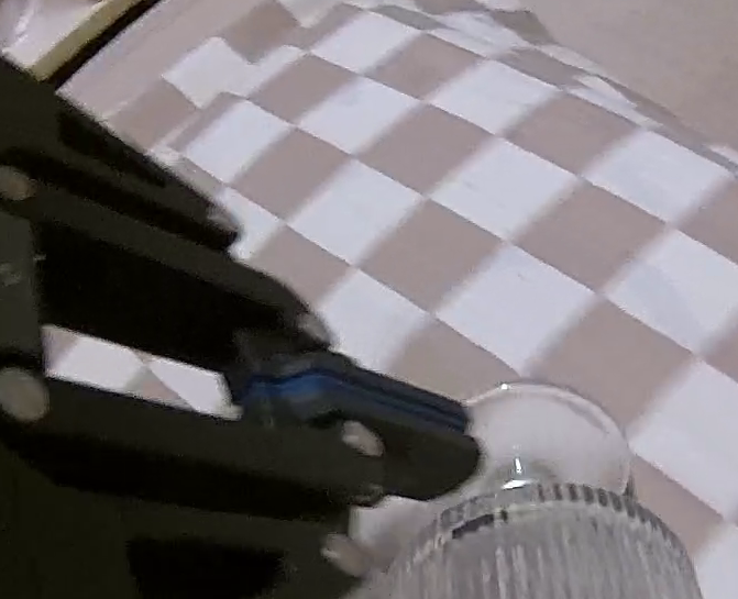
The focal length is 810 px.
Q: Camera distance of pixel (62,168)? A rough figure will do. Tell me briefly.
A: Approximately 14cm.
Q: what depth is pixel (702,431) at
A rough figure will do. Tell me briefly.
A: 23cm.
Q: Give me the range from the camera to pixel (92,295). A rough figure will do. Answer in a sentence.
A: It's roughly 13cm from the lens.
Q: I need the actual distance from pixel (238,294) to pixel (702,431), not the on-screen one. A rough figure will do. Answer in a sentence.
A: I'd say 15cm.
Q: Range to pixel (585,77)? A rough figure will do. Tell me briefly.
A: Estimated at 39cm.
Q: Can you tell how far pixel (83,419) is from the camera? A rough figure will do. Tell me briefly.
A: 10cm.
